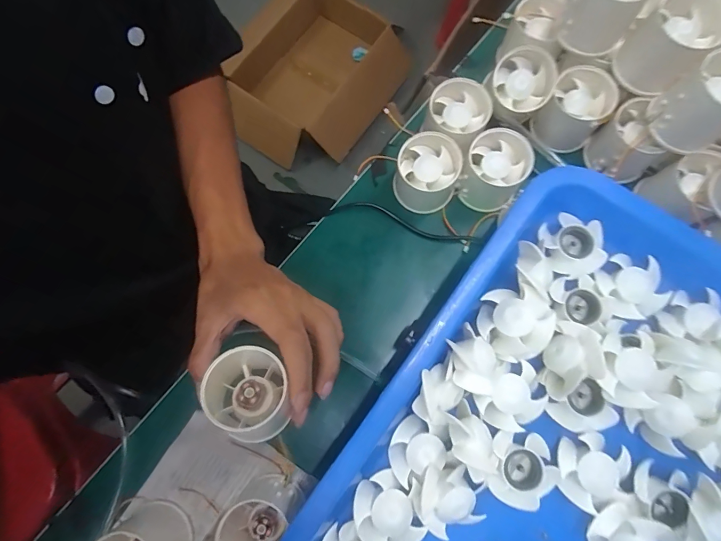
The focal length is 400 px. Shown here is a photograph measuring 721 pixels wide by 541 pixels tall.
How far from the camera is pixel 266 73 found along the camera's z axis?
1232 millimetres

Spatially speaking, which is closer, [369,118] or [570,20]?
[570,20]

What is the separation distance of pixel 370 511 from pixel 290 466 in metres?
0.108

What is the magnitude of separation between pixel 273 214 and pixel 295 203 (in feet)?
0.135

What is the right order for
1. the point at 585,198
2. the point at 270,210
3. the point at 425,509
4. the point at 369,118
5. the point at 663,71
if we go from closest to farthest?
the point at 425,509 < the point at 585,198 < the point at 663,71 < the point at 270,210 < the point at 369,118

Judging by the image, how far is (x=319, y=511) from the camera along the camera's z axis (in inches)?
9.63

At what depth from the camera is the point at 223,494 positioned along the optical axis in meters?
0.316

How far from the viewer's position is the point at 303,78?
123.1 cm

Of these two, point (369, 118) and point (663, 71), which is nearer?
point (663, 71)

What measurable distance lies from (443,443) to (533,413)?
6.2 cm

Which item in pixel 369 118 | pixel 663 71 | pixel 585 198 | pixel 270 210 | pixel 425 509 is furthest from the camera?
pixel 369 118

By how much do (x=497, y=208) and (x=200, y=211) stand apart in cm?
26.5

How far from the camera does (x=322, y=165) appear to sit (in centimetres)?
113.4

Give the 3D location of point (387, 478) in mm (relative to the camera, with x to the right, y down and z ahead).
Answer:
(17, 128, 243)

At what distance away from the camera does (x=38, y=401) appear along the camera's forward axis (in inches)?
26.17

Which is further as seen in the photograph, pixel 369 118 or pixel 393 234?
pixel 369 118

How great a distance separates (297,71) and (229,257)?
1096 mm

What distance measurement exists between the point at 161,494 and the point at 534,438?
0.286 meters

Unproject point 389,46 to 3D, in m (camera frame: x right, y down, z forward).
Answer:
(0.086, -0.663, 1.176)

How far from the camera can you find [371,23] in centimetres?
116.0

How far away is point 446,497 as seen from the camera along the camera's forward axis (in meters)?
0.230

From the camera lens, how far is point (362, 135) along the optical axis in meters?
1.205

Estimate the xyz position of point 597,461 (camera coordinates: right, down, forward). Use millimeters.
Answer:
(144, 116, 240)
